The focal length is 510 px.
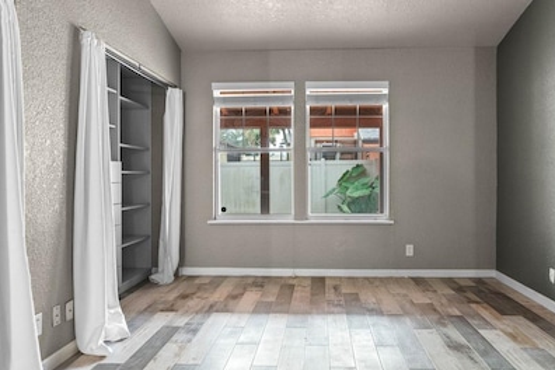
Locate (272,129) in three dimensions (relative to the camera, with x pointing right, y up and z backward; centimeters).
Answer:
(-5, 66, -599)

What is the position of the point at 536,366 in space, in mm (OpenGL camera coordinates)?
(1521, -1067, -2900)

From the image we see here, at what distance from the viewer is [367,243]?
19.0 ft

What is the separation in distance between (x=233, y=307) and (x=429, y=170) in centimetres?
280

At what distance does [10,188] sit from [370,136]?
163 inches

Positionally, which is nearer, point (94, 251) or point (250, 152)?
point (94, 251)

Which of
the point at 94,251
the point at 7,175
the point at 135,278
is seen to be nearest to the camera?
the point at 7,175

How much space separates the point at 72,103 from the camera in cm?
338

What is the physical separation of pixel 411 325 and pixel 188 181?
320 cm

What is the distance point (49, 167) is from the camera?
10.3ft

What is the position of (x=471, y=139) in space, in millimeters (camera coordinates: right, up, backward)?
(2227, 521, -5691)

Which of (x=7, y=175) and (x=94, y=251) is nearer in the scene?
(x=7, y=175)

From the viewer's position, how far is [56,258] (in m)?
3.20

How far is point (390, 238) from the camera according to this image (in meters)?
5.78

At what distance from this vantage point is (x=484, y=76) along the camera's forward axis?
5.69 metres

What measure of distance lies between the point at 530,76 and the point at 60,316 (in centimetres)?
447

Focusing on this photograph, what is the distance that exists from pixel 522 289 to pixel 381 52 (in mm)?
2967

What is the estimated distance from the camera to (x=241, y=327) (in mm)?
3820

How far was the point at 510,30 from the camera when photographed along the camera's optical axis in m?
5.23

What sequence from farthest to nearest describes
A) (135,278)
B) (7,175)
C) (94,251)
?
1. (135,278)
2. (94,251)
3. (7,175)

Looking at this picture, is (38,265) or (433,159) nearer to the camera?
(38,265)

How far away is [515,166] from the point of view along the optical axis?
16.7 feet

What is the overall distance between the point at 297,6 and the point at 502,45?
2375mm
